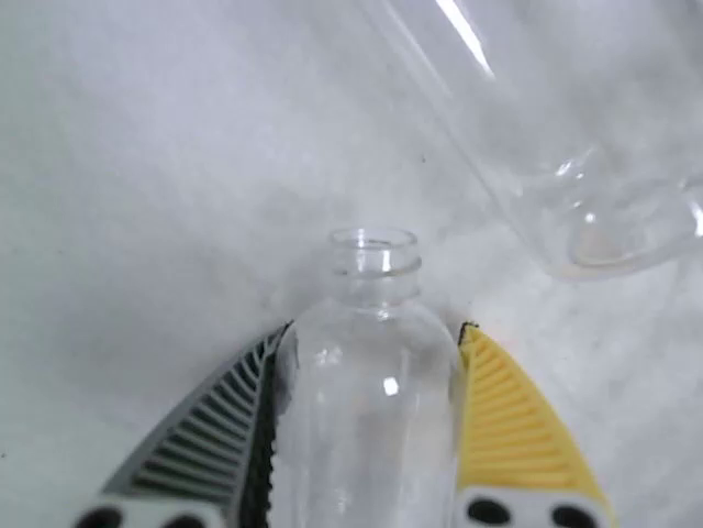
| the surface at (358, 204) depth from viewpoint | 12 cm |
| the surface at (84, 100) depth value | 11 cm |
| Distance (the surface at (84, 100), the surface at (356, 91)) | 6 cm |
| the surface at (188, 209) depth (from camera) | 12 cm |
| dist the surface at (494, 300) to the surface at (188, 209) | 8 cm |
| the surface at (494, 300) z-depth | 13 cm |
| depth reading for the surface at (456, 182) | 12 cm |
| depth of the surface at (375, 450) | 13 cm |
